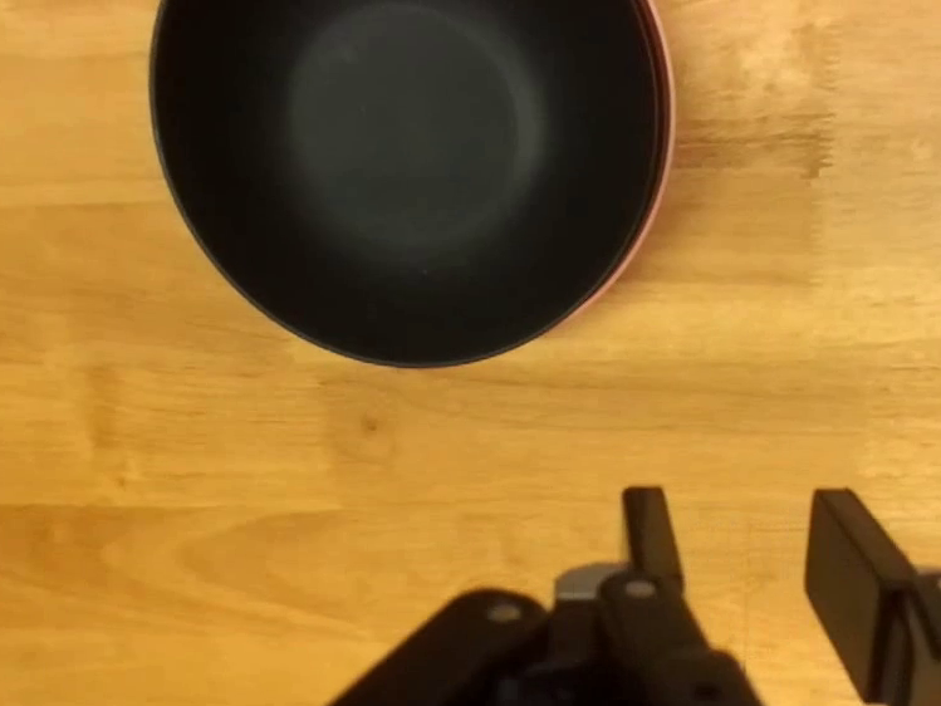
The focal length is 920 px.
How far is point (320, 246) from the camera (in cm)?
40.5
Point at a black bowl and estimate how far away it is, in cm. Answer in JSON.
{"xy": [412, 160], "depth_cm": 40.2}
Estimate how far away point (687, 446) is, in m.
0.431
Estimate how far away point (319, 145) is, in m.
0.404
